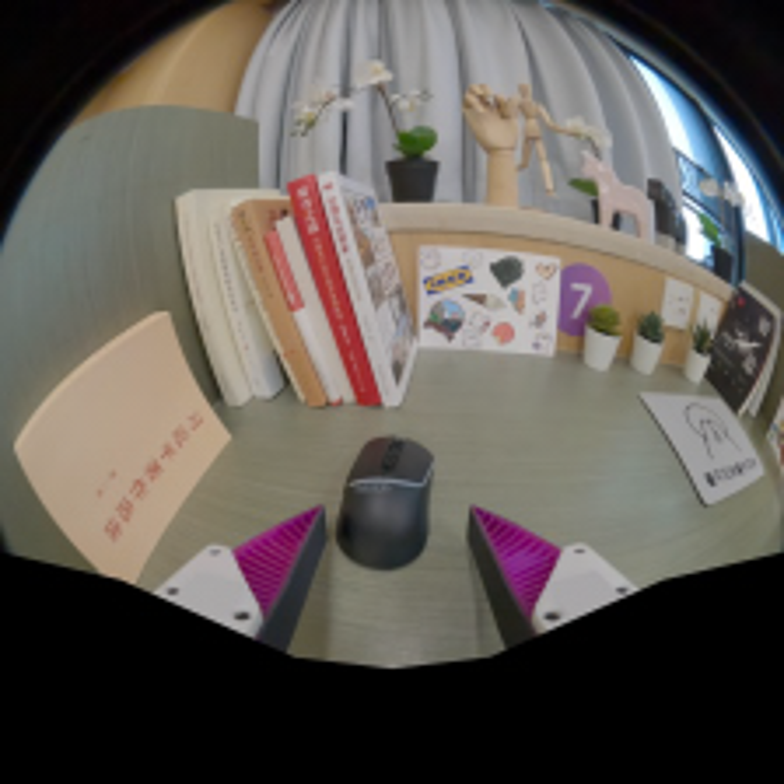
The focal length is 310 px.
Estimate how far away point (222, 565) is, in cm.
8.3
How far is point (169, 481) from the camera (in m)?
0.20
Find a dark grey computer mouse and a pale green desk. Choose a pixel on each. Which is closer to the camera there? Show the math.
Dark grey computer mouse: at (383, 498), depth ≈ 18.2 cm
Pale green desk: at (526, 439), depth ≈ 27.0 cm
Compare the depths: 18.2 < 27.0
Closer to the camera: dark grey computer mouse
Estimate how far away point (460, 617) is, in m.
0.14
